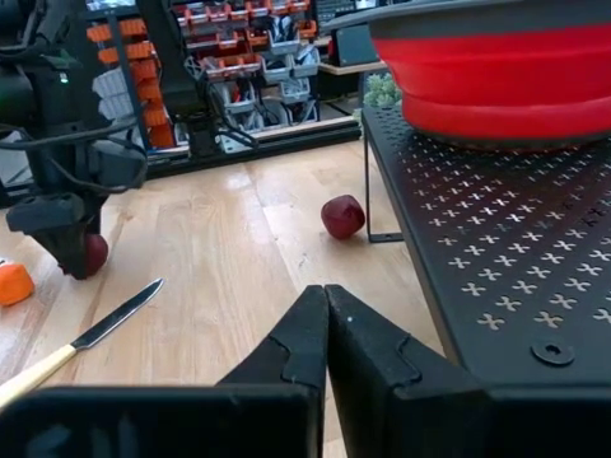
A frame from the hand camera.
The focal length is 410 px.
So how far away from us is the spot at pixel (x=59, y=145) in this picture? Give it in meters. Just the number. 0.357
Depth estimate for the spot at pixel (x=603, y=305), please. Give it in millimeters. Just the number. 126
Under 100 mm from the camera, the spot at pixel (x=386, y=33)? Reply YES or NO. NO
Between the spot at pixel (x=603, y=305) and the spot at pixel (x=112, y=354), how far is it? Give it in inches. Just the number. 12.8
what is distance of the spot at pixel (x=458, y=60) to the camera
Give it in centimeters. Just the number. 21.2
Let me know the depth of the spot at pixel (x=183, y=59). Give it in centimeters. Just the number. 61.1
